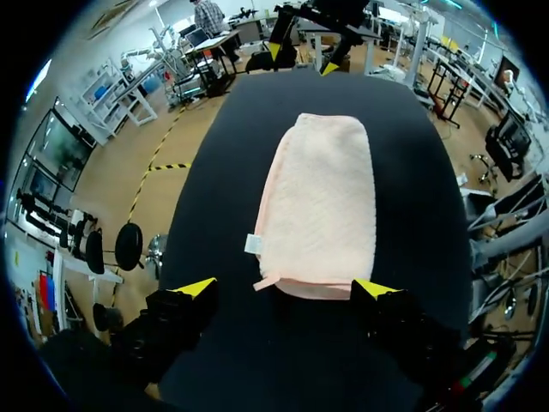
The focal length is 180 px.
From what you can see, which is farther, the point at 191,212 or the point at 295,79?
the point at 295,79

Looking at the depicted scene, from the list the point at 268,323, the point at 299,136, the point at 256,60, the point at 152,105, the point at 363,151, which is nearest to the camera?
the point at 268,323

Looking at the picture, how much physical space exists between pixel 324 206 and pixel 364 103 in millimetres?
366

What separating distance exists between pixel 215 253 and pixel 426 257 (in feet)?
1.289

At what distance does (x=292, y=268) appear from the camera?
0.252 meters

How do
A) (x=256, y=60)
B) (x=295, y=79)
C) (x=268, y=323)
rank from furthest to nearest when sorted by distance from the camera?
(x=256, y=60) → (x=295, y=79) → (x=268, y=323)

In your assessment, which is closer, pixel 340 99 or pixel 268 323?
pixel 268 323

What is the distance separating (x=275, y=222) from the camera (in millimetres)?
296

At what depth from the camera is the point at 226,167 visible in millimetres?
378

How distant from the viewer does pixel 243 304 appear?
27.0 centimetres

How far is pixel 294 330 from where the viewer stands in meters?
0.243

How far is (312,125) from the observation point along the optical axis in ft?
1.141

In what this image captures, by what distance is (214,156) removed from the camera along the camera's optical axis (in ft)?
1.302

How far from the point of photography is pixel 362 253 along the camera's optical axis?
25.0cm

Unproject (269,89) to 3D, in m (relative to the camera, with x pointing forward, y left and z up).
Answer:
(0.482, 0.036, 0.389)

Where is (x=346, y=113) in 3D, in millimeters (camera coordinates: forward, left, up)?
(400, -170, 255)

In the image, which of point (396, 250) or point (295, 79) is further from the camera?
point (295, 79)

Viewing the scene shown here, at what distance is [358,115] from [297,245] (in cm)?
37.0

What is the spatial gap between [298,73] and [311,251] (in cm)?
61.2

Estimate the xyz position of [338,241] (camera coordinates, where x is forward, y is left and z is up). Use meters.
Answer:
(0.261, -0.086, -0.044)

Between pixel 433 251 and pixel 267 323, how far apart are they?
33.0 cm

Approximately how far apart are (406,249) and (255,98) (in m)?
0.552

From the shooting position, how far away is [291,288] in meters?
0.258
